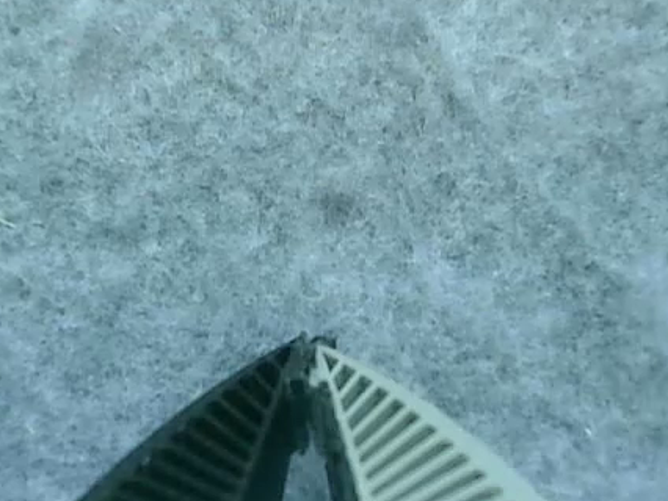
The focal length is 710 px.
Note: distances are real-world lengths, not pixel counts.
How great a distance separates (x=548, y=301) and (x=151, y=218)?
0.259ft

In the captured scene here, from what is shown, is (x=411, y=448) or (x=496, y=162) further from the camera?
(x=496, y=162)

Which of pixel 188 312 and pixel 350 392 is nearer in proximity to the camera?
pixel 350 392

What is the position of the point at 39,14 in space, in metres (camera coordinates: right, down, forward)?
(-0.060, -0.048, 0.146)

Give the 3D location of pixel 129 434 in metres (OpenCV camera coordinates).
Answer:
(-0.039, 0.035, 0.136)

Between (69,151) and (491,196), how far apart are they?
0.084 metres

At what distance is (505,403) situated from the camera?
0.438 feet

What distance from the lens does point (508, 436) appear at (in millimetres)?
133

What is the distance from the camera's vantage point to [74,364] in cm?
13.8

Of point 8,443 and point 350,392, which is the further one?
point 8,443

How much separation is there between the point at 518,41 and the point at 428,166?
0.031 meters

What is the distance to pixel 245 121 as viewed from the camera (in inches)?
5.57

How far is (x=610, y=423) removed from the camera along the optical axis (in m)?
0.132

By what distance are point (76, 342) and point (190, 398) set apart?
25mm

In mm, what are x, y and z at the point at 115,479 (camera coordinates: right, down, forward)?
(-29, 30, 94)

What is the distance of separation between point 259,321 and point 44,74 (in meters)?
0.067

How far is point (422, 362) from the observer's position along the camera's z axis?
0.443 feet

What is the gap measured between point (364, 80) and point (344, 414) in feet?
0.223

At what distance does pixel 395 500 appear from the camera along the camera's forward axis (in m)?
0.091

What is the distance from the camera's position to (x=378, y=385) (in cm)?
11.3

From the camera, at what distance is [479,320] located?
5.33 inches
